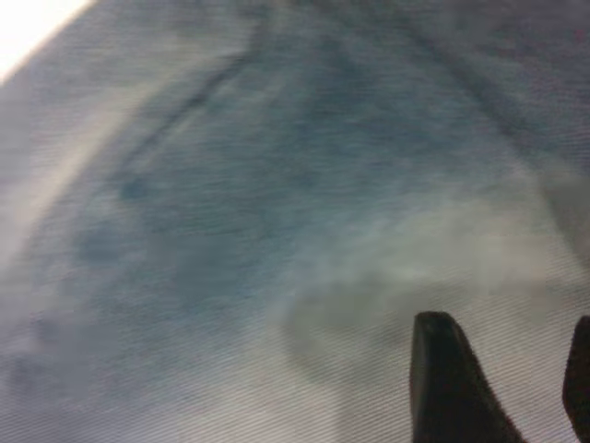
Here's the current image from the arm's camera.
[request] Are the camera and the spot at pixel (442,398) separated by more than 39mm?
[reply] Yes.
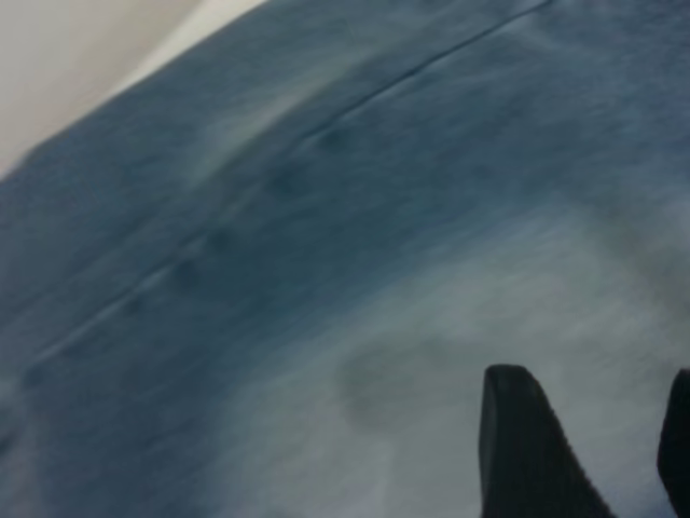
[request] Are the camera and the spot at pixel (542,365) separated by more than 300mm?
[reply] No.
